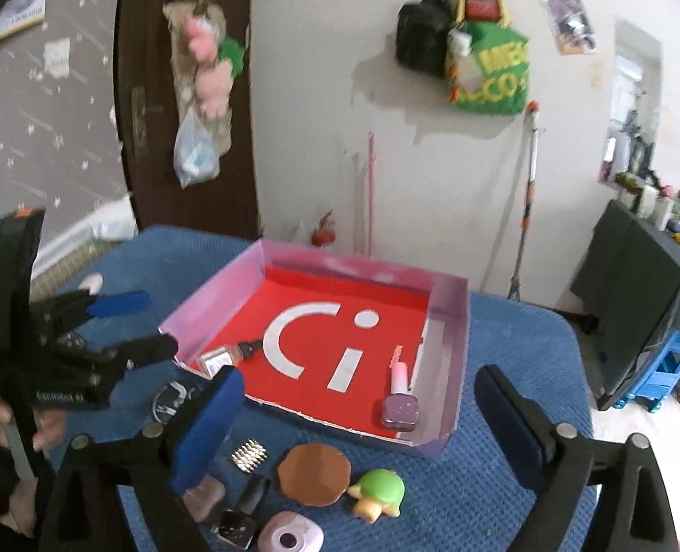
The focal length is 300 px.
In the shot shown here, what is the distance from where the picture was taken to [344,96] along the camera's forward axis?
1.201 metres

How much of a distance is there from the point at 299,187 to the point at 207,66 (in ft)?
2.660

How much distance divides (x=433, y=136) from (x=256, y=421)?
1269 mm

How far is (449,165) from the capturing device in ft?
3.970

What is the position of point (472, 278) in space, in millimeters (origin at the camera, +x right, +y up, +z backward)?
(685, -9, -1458)

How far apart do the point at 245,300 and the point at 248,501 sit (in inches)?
11.49

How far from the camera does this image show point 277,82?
1255 millimetres

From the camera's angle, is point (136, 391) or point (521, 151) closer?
point (136, 391)

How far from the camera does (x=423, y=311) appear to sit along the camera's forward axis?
39.6 cm

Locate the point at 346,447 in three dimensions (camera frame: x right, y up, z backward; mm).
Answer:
(4, -161, -250)

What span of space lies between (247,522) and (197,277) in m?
0.418

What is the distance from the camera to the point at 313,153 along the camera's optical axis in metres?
1.414

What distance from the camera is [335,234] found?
5.168 ft

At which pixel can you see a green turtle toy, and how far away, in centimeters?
(378, 487), 19.1 centimeters

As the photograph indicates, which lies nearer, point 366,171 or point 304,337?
point 304,337

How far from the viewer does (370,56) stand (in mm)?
1056

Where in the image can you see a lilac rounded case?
[289,539]

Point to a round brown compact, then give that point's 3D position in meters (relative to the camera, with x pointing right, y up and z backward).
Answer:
[314,473], at (-0.024, -0.163, -0.210)

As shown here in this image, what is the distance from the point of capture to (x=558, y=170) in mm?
1001
